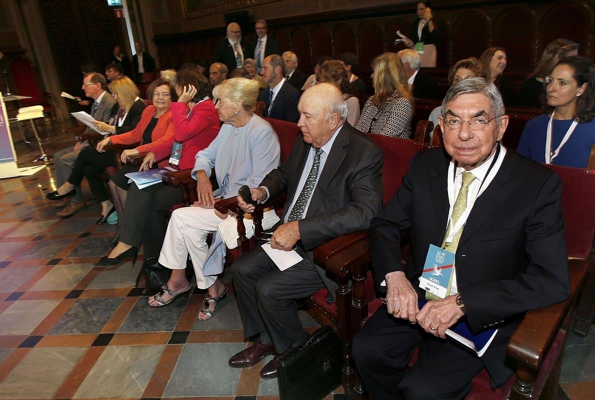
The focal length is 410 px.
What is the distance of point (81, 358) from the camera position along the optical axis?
2.36 metres

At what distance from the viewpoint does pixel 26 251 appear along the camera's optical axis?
3738mm

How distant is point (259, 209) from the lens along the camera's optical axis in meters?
2.31

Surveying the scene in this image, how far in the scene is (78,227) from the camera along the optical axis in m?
4.13

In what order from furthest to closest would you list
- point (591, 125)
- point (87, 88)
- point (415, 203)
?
point (87, 88) > point (591, 125) > point (415, 203)

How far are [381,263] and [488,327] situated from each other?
43 centimetres

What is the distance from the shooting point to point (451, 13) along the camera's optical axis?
529 centimetres

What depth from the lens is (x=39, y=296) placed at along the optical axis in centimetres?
304

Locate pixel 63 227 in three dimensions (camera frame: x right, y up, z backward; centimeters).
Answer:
(-239, -28, -418)

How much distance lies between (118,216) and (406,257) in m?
2.78

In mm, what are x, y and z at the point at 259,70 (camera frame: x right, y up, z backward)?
(-650, 2196, -6969)

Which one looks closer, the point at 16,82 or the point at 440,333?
the point at 440,333

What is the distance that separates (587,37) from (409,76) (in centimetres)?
185

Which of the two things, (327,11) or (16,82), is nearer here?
(327,11)

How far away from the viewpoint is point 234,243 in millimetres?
2373

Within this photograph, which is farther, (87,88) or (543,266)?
(87,88)

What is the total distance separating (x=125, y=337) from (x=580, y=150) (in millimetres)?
2741

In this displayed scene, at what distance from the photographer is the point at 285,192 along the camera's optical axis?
2.51 meters

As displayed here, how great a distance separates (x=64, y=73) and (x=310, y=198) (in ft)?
35.2

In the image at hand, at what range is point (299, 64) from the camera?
764 centimetres

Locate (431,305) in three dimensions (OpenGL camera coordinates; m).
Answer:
(0.45, -0.36, -1.38)

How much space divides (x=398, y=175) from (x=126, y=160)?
2291 millimetres

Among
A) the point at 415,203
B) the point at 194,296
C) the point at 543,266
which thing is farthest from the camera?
the point at 194,296
